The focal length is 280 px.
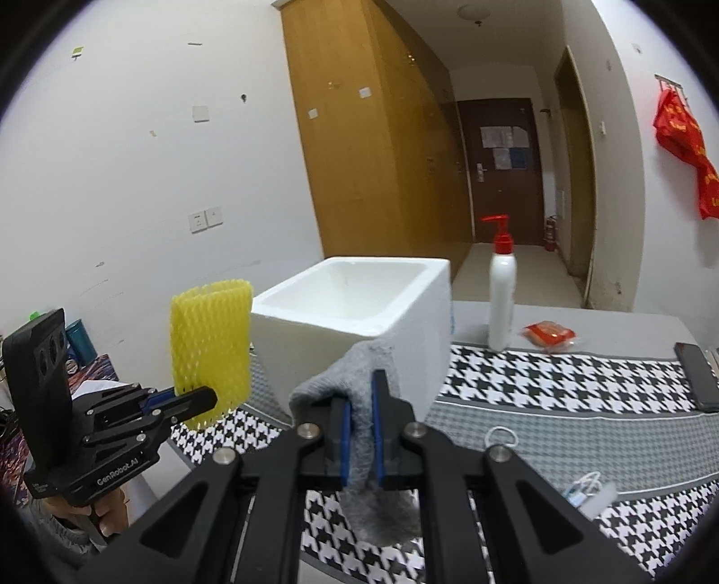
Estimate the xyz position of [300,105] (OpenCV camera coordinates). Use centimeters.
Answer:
(-37.0, -123.8, 134.7)

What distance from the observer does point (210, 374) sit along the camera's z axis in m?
0.171

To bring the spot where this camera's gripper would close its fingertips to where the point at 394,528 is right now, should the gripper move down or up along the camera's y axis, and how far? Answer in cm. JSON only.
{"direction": "down", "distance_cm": 5.7}

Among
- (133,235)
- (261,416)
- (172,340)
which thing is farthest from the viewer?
(133,235)

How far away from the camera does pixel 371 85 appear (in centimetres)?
111.1

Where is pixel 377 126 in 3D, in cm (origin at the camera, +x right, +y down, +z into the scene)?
(9.0, -93.7, 122.2)

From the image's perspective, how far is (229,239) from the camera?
117.3 centimetres

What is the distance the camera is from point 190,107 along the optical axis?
0.825m

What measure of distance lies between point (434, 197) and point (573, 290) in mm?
1513

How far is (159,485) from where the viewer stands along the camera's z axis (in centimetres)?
22.6

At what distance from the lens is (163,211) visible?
0.865m

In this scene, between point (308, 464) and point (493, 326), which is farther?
point (493, 326)

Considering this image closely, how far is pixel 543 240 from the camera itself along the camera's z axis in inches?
119.59

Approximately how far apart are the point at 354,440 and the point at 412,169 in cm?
167.6

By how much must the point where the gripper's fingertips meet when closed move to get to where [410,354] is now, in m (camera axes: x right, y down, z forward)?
(0.042, 0.005, 0.100)

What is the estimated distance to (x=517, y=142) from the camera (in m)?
2.671

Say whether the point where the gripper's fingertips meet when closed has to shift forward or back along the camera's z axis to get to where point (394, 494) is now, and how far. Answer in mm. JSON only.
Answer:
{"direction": "back", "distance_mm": 39}

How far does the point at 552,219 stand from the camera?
9.111ft

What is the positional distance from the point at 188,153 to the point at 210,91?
373 millimetres

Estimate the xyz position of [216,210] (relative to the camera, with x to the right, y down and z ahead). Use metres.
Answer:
(-0.658, -0.435, 1.086)

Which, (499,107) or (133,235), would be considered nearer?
(133,235)

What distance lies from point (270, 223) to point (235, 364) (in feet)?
4.386

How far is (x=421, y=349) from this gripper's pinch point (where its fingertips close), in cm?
13.3

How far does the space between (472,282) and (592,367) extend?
7.597 feet

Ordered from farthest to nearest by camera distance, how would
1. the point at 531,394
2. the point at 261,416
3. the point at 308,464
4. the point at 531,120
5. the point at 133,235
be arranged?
the point at 531,120 > the point at 133,235 > the point at 261,416 > the point at 531,394 > the point at 308,464

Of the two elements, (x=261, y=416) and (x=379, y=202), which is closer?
(x=261, y=416)
